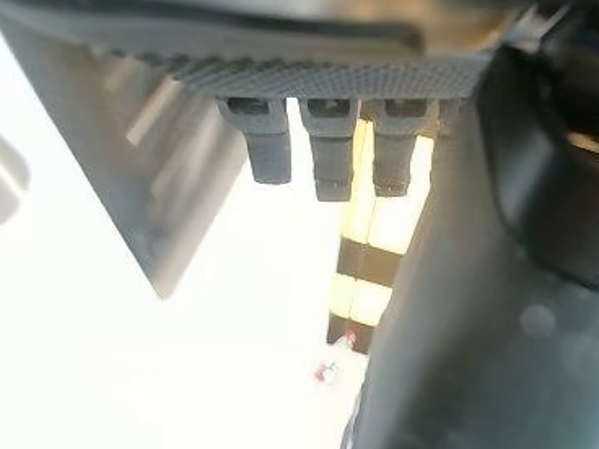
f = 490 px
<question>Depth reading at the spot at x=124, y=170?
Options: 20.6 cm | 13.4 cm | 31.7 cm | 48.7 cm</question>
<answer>13.4 cm</answer>
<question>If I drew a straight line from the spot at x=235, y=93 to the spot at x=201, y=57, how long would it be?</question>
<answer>1.8 cm</answer>
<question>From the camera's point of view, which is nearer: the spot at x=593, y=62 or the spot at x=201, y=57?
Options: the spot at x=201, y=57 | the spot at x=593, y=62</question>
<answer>the spot at x=593, y=62</answer>
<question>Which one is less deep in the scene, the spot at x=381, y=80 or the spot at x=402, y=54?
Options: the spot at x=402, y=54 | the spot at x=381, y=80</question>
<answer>the spot at x=402, y=54</answer>
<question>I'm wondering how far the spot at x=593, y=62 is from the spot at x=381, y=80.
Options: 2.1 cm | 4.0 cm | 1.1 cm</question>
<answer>4.0 cm</answer>
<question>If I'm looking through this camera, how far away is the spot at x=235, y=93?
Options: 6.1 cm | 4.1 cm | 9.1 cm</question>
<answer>9.1 cm</answer>
